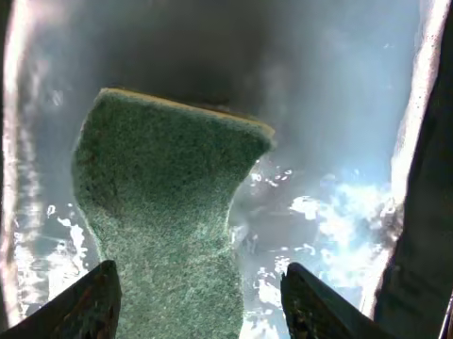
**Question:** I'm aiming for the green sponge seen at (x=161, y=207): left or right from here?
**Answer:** left

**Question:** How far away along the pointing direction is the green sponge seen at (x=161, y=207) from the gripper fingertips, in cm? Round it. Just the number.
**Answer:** 4

